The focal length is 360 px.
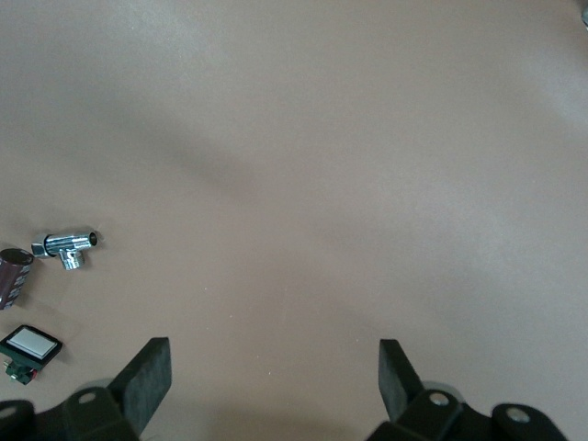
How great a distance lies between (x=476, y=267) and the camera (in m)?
0.389

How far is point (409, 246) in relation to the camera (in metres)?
0.383

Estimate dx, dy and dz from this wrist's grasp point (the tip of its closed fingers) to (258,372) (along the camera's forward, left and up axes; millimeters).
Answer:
(254, 35, -112)

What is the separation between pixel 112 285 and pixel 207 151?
18.4cm

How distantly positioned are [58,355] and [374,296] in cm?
37.2

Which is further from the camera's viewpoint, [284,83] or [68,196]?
[68,196]

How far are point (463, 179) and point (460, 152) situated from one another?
0.094ft

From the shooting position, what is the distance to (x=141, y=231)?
377mm

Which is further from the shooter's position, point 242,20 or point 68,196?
point 68,196

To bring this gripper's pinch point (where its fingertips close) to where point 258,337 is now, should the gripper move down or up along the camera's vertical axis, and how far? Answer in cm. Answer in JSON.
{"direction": "down", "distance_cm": 6.7}

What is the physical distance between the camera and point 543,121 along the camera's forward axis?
1.158 ft

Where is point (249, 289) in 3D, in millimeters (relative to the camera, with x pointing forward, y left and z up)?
(393, 52, -72)

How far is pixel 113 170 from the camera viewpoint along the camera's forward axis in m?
0.362

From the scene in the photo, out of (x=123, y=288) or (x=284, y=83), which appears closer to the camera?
(x=284, y=83)

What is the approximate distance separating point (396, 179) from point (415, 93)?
85 mm

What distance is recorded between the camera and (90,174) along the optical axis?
363 millimetres

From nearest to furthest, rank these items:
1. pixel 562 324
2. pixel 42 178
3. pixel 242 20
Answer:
pixel 242 20
pixel 42 178
pixel 562 324

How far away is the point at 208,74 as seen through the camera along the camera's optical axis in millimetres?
341

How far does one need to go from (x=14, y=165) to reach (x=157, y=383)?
34.6 centimetres

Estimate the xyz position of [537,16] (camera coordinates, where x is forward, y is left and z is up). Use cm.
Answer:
(33.1, -22.4, 19.4)

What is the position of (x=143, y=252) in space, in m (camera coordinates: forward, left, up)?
(0.382, 0.165, -0.030)

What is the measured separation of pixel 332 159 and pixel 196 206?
14.8 centimetres

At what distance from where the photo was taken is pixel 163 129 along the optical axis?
353mm

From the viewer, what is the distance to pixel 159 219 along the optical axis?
37.4 cm

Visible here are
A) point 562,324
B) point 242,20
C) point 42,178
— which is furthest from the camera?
point 562,324

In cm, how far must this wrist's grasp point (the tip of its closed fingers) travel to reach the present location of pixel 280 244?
22.1

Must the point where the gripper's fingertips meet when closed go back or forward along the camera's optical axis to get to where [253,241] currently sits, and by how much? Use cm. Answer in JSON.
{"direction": "forward", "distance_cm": 21.6}
